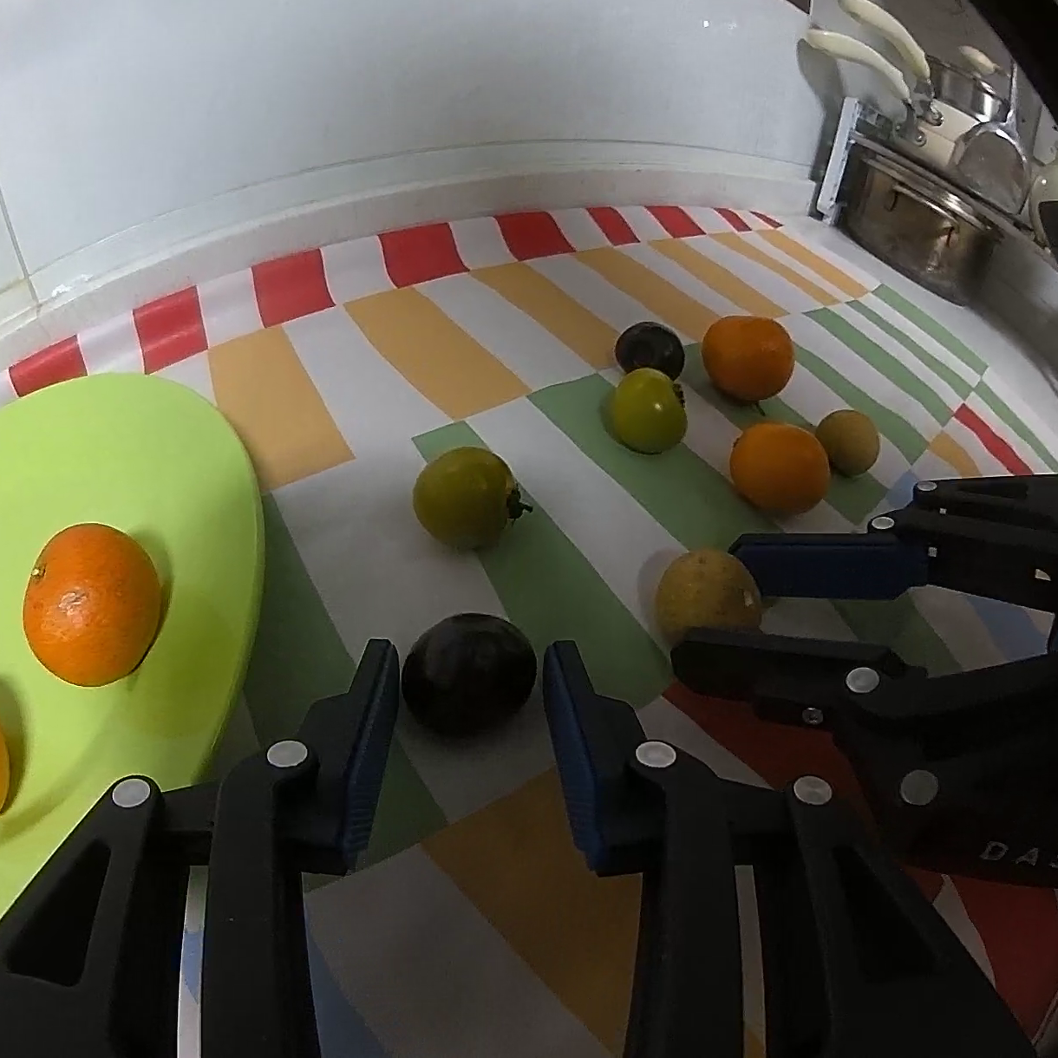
Is pulling the small orange at (747, 355) to the left in the photo a way to move it away from the dark fruit at (468, 672)?
no
Should the camera pan right to bring the smaller orange at (777, 460) to the centre of the shot?
yes
For a viewer looking at a mirror reflection of this photo, which item sits on the right-hand side, the dark fruit at (468, 672) or the small orange at (747, 355)?
the dark fruit
To stack the green fruit at (464, 492) on top of the smaller orange at (777, 460), which way across the picture must the green fruit at (464, 492) be moved, left or right?
right
Advising a photographer using on-camera flash on two matching objects: which risks being underexposed, the small orange at (747, 355) or the dark fruit at (468, 672)?
the small orange
Dragging both straight at the camera, does the small orange at (747, 355) reach it after the dark fruit at (468, 672)?
yes
